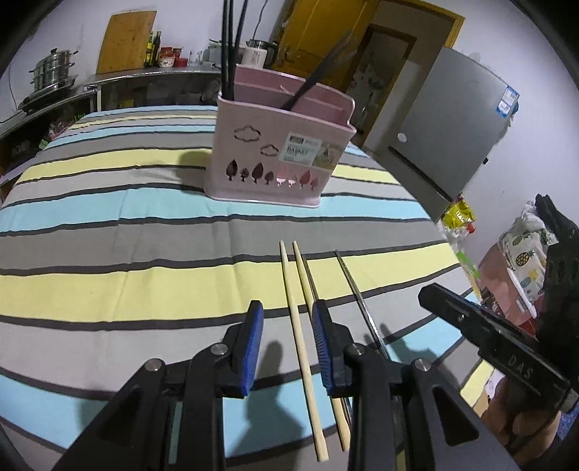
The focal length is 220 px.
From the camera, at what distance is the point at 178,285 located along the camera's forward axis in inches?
6.19

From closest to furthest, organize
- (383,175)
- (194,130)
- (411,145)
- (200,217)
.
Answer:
(200,217), (194,130), (383,175), (411,145)

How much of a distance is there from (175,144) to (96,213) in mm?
167

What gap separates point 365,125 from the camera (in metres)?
3.228

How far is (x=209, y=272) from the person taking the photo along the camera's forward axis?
17.4 centimetres

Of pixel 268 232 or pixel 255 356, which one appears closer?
pixel 255 356

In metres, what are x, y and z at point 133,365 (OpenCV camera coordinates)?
(-0.102, 0.077, 0.107)

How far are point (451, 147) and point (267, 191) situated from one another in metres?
1.126

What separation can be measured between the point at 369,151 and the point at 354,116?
1029mm

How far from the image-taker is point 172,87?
3.387 feet

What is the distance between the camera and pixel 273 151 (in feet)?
0.680

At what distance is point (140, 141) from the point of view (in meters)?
0.260

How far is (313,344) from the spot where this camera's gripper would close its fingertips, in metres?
0.055

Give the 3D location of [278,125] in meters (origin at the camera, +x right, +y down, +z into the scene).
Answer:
(-0.007, -0.114, 0.184)

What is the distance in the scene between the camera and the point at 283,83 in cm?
22.2

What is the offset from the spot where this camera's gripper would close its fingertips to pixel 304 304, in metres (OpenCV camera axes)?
(0.015, 0.012, 0.053)

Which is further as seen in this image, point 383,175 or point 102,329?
point 383,175

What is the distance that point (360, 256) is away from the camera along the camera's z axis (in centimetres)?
24.2

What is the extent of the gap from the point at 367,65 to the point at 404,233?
4.021 m

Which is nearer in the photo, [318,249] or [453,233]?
[318,249]

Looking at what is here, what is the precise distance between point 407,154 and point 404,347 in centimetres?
117.7

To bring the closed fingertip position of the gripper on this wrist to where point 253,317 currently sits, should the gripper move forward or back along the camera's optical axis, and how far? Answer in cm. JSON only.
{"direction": "back", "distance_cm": 2.9}

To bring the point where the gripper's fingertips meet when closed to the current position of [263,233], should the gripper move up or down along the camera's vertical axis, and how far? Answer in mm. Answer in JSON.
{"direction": "up", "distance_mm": 50}

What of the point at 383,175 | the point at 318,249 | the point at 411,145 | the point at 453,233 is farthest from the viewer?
the point at 453,233

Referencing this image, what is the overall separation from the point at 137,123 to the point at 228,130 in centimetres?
28.9

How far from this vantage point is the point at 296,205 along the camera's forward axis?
0.264 metres

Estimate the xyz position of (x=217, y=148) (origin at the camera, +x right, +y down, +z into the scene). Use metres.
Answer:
(-0.067, -0.097, 0.194)
